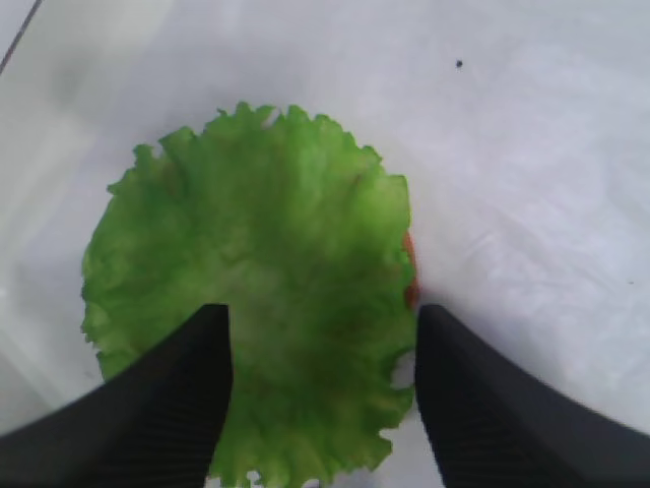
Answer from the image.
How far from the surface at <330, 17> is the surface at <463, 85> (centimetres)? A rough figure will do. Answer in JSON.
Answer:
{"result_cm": 5}
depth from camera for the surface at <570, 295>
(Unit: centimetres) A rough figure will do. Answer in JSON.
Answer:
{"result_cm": 14}
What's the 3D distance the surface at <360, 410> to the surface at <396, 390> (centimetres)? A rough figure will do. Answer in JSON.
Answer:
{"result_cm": 1}
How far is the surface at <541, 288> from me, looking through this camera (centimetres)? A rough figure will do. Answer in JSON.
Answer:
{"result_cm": 14}
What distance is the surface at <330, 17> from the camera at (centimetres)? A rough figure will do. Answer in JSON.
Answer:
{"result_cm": 16}
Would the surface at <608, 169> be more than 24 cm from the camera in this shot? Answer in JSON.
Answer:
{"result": false}
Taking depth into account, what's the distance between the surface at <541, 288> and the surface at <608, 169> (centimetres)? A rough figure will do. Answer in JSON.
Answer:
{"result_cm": 4}
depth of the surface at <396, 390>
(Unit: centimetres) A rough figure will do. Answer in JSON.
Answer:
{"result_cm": 14}
